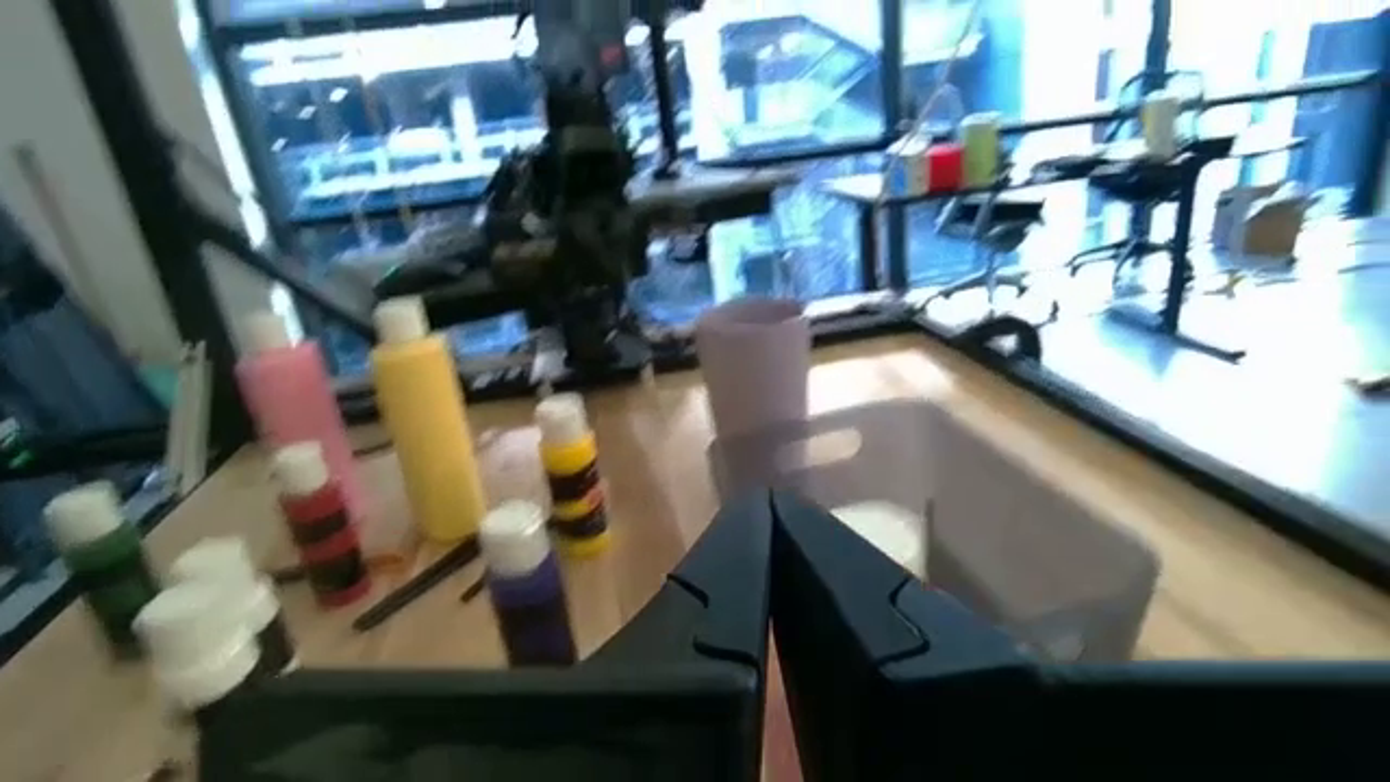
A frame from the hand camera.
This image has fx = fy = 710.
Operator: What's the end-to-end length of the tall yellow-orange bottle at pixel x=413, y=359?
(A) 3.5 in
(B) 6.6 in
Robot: B
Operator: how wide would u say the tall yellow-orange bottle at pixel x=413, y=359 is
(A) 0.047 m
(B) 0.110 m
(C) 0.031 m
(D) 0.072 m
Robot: A
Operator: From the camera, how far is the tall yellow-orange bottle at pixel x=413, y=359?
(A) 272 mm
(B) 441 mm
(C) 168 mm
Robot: B
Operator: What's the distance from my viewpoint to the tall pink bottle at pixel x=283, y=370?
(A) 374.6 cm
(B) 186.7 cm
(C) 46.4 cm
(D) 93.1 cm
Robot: C
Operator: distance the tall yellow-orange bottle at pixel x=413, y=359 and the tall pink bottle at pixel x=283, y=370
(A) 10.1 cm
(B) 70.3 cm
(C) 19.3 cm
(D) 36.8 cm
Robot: A
